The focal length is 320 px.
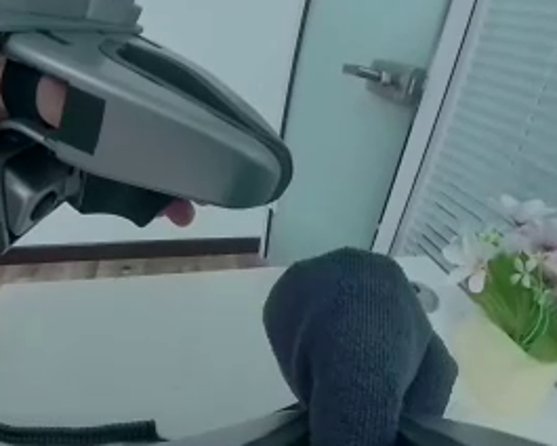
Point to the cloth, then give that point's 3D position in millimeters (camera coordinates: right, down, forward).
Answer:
(352, 365), at (21, 43, 88)

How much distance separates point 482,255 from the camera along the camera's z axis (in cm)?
24.2

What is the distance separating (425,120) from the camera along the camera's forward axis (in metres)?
0.508

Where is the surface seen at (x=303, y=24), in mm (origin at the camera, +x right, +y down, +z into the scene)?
(74, -807, 1197)

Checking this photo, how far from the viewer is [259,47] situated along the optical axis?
1245mm

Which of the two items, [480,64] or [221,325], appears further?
[480,64]

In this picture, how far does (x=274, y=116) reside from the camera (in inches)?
54.93

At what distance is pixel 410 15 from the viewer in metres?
0.560

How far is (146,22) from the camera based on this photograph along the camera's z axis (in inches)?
44.88

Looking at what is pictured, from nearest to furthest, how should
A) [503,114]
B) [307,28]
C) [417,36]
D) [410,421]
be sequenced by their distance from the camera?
[410,421], [503,114], [417,36], [307,28]

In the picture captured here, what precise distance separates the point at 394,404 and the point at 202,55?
55.52 inches

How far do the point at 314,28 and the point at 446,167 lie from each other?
893 mm

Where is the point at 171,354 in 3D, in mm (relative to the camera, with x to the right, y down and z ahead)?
(-101, 117, 278)

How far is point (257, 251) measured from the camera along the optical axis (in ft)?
5.615

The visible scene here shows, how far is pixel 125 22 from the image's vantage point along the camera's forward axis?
139 mm

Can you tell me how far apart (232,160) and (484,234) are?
0.253 m

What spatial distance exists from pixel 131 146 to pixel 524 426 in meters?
0.385

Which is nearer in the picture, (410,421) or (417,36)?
(410,421)
